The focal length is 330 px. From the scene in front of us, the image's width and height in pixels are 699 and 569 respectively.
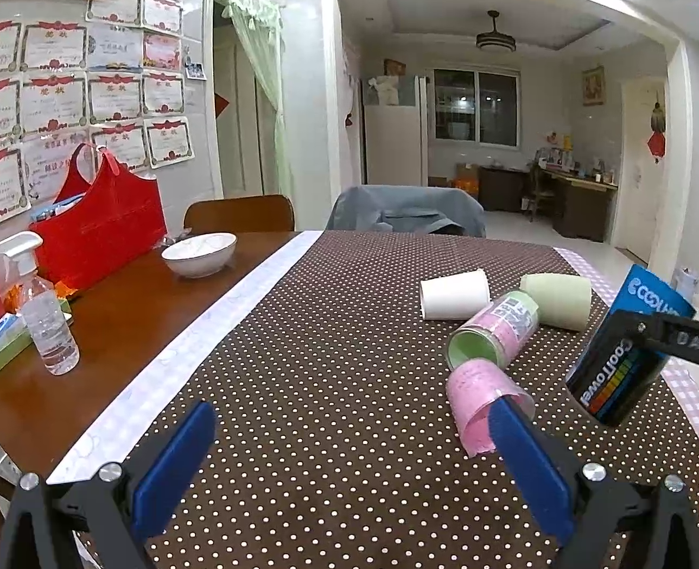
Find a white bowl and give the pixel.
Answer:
(198, 253)

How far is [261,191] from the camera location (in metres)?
2.425

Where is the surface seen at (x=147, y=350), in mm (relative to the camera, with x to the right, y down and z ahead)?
(-286, 89, 404)

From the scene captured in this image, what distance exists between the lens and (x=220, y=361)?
381 mm

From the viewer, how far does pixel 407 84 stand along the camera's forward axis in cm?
332.0

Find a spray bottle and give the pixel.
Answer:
[46, 317]

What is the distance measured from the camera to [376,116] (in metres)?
3.537

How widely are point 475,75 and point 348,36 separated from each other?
238.9 cm

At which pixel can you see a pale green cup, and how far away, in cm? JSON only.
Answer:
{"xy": [555, 300], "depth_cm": 39.2}

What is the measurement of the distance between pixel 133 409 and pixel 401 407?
0.964 feet

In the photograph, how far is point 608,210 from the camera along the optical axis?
310.7 cm

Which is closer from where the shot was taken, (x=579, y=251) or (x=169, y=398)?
(x=169, y=398)

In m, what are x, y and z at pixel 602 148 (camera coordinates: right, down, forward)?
(3.224, -1.812, 3.112)

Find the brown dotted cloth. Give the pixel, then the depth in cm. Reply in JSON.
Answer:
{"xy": [321, 377], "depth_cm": 35.5}

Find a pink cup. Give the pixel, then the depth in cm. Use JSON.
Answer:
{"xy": [477, 405], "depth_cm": 23.6}

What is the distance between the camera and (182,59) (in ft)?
3.664

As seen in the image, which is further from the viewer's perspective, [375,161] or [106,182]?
[375,161]

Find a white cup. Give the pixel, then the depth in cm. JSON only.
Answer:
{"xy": [452, 294], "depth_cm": 41.9}

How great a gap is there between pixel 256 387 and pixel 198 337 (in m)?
0.151

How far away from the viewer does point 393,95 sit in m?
3.403

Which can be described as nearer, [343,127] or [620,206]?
[343,127]

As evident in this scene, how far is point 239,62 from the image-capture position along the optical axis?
1981 millimetres

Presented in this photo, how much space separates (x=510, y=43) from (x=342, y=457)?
411.3 cm
